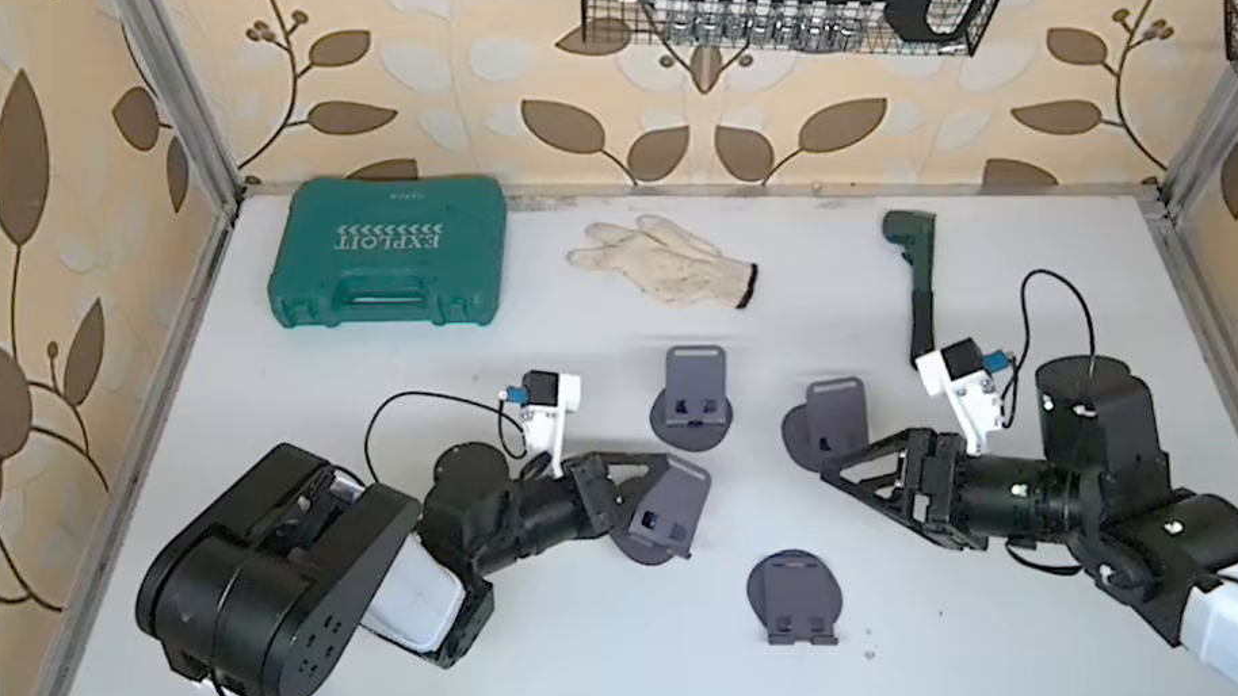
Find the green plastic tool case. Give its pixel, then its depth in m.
(351, 248), 1.113 m
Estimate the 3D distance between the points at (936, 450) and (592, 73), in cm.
62.6
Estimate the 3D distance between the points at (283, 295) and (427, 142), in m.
0.26
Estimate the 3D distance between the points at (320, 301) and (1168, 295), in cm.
94.4
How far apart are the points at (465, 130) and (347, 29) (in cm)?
17.6
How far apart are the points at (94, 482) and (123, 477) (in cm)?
3.8
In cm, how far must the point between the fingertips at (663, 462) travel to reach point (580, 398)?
10.1
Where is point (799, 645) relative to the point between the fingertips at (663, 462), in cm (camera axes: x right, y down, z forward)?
11.7, 15.3, -3.0
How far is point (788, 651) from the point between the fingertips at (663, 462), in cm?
19.6
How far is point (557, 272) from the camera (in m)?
1.16
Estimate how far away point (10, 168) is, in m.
0.84
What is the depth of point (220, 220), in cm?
126.4
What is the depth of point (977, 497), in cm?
68.5
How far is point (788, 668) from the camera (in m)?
0.86
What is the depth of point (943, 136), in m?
1.20
